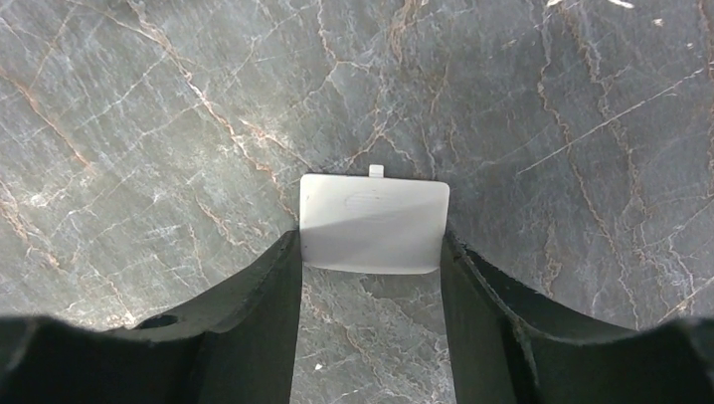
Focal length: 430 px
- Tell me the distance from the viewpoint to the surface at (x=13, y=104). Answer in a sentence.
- The surface at (x=13, y=104) appears at a camera distance of 0.139 m.
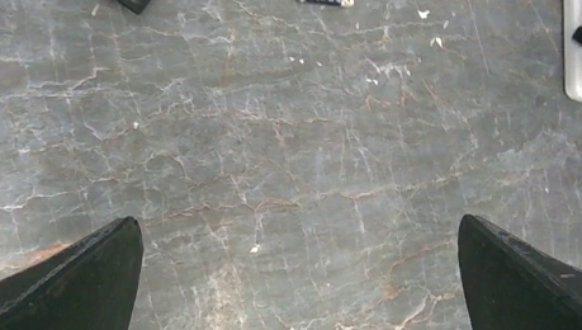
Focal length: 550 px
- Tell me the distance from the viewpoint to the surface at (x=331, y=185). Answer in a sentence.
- The surface at (x=331, y=185) appears at a camera distance of 0.380 m.
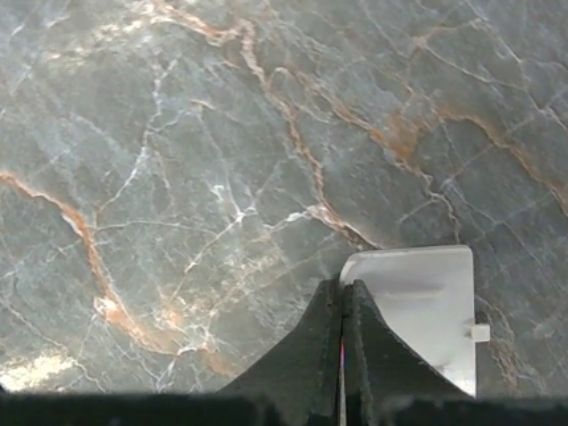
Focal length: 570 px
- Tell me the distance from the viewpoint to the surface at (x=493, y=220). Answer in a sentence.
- The surface at (x=493, y=220) appears at a camera distance of 0.143 m.
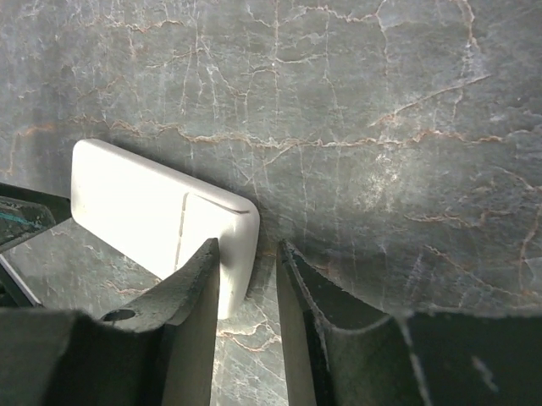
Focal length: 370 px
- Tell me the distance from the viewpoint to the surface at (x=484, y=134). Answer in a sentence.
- The surface at (x=484, y=134) appears at a camera distance of 0.108 m.
